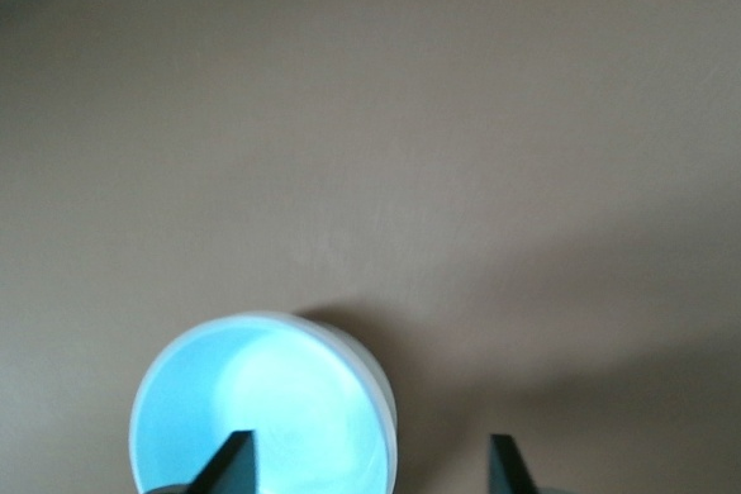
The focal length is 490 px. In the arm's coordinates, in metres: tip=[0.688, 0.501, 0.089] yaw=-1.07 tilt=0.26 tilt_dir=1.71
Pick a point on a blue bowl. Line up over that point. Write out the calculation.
Blue bowl: pixel (291, 379)
Going straight down, the gripper lands at: (430, 382)
Gap right in the picture ≈ -0.069 m
Gap up in the picture ≈ 0.003 m
Picture right, in the arm's axes = (cos(yaw), sin(yaw)) = (cos(-1.07), sin(-1.07)) = (0.480, -0.877)
Picture up, in the arm's axes = (-sin(yaw), cos(yaw)) = (0.877, 0.480)
Move = gap right × picture right + gap up × picture up = -0.069 × (0.480, -0.877) + 0.003 × (0.877, 0.480) = (-0.030, 0.062) m
New position = tip + move = (0.688, 0.501) + (-0.030, 0.062) = (0.658, 0.563) m
Length of the move = √((-0.030)² + 0.062²) = 0.069 m
Lined up before the move (within 0.02 m)? 0.069 ≥ 0.02, so no
